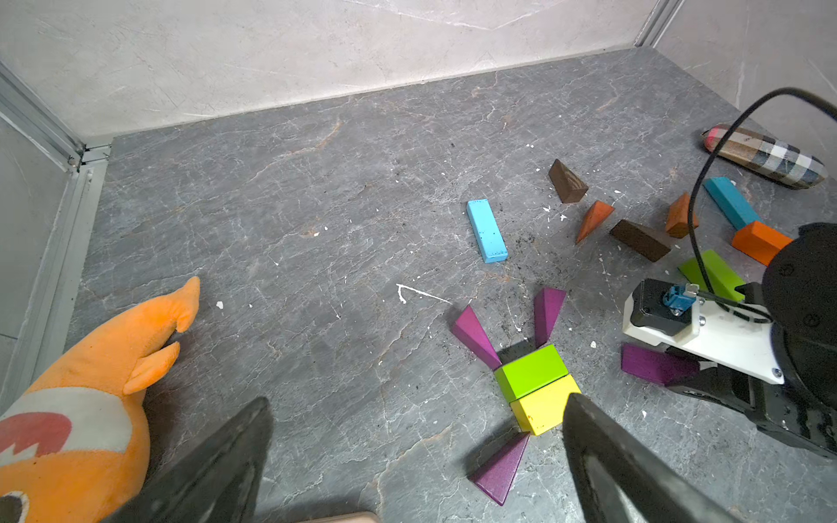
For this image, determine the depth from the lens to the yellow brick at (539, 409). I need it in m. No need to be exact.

0.26 m.

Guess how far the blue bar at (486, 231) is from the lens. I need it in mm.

379 mm.

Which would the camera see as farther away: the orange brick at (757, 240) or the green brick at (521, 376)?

The orange brick.

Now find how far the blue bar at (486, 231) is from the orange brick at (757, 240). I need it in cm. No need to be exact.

36 cm.

